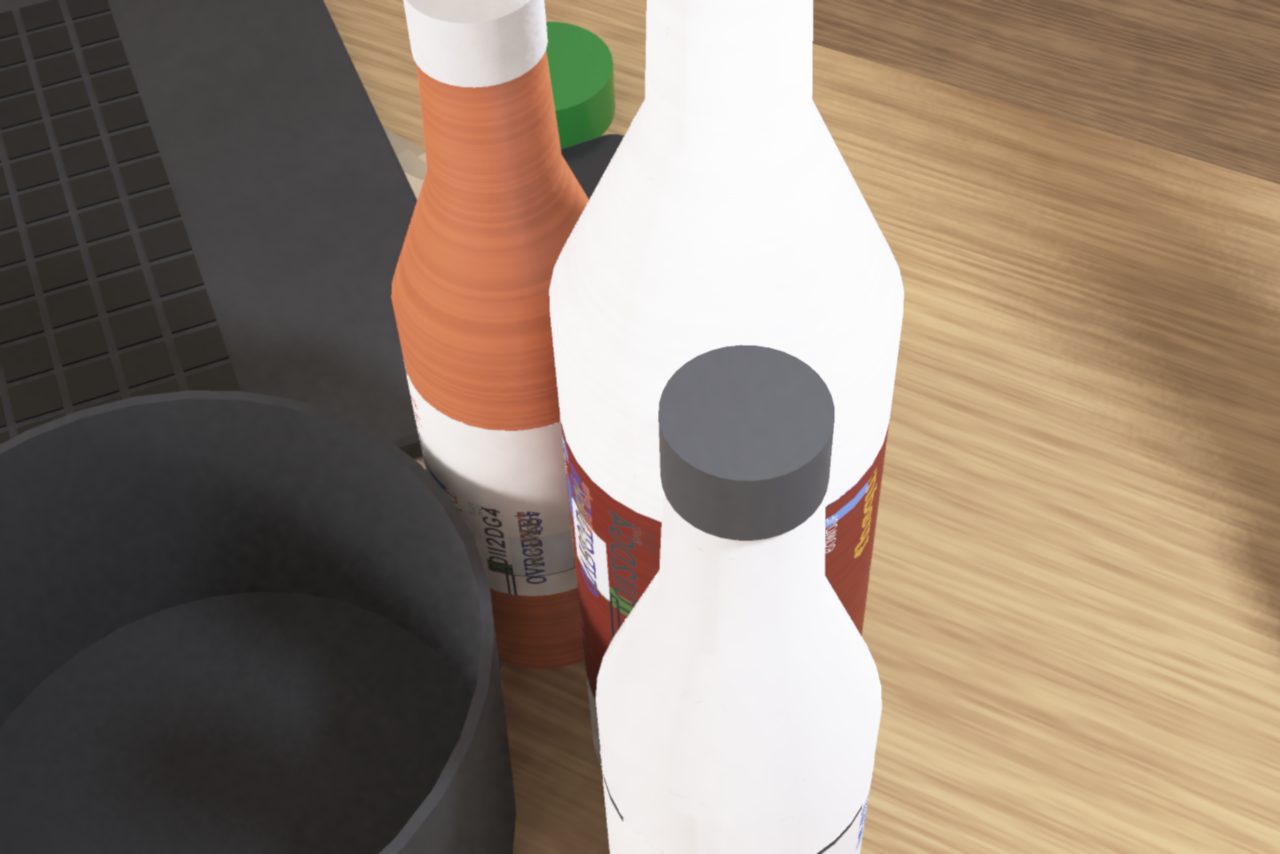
Prompt: Distance of point 771,119 from the lens? No need to be exact.
Response: about 322 mm

Prompt: Let me know the depth of the bottle near 740,632. No need to be exact.
Response: about 322 mm

Prompt: How much distance separates the camera from point 146,78? No need to be exact.
Response: about 698 mm

Prompt: Is point 263,79 nearer the camera than point 717,463 is?
Response: no

Prompt: Do you think point 700,805 or point 163,616 is closer to the camera?
Response: point 700,805

Prompt: What depth would a depth sensor at the camera report for point 840,343? No need to be exact.
Response: about 353 mm

